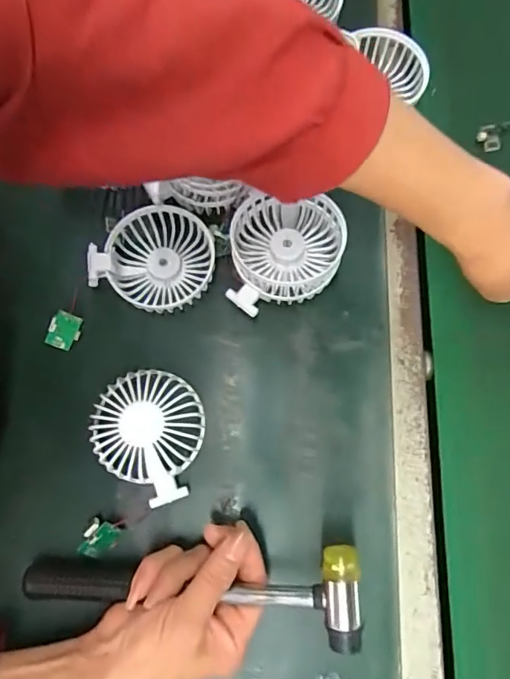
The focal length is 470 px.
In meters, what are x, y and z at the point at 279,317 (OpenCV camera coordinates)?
(0.021, -0.019, 0.402)

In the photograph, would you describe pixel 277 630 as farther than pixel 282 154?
Yes

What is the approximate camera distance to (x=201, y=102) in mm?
221

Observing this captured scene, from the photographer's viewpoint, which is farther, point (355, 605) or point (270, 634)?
point (270, 634)

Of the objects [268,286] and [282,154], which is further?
[268,286]

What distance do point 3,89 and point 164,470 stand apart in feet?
0.857

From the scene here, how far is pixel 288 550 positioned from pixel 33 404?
24.7cm

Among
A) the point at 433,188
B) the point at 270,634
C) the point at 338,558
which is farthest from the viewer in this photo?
the point at 270,634

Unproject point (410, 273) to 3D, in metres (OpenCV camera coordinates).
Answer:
(0.139, -0.059, 0.419)

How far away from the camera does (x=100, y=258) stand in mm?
383

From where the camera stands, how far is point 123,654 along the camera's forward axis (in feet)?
0.931

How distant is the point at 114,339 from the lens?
1.382 feet

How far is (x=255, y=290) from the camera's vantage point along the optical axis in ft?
1.243

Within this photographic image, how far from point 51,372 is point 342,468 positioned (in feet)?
0.857

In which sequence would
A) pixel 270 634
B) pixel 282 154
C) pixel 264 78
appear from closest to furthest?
1. pixel 264 78
2. pixel 282 154
3. pixel 270 634

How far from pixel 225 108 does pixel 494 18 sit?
1.022 m

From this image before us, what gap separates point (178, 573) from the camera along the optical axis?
1.031ft

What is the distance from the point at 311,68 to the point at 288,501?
0.977 feet

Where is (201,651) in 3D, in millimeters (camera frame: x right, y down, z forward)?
(-33, 192, 289)

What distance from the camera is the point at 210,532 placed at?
326 millimetres

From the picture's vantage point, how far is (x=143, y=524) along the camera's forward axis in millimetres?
371

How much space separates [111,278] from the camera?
15.23 inches

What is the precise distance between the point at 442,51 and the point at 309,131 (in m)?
1.083
